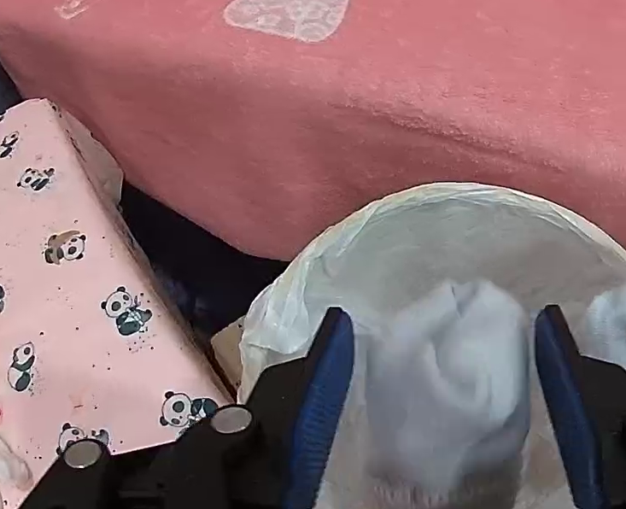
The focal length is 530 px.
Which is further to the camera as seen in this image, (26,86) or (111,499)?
(26,86)

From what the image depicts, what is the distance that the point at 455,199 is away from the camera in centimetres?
32.6

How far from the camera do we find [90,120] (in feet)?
1.830

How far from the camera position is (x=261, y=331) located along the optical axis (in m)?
0.278

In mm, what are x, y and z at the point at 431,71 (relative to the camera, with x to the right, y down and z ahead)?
(84, -133, 359)

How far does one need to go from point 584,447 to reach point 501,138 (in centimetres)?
29.2

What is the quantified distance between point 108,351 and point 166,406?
0.178 ft

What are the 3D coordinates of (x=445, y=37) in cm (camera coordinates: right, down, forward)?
(10.1, -17.3, 38.3)

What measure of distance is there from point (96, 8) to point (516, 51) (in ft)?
1.336

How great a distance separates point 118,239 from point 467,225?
24.5 cm

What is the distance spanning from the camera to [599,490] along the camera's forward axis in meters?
0.065

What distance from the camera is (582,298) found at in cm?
32.8

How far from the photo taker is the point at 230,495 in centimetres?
7.4

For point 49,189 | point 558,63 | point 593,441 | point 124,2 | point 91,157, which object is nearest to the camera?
point 593,441

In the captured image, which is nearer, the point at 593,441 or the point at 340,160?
the point at 593,441

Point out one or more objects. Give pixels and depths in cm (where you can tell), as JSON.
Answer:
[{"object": "white-lined trash bin", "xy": [350, 250], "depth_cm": 32.4}, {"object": "blurred white sock", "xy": [448, 395]}, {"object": "pink blanket-covered bed", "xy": [478, 71], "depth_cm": 35.6}]

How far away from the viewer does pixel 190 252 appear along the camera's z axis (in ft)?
2.061

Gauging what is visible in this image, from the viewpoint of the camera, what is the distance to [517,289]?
37.0 centimetres
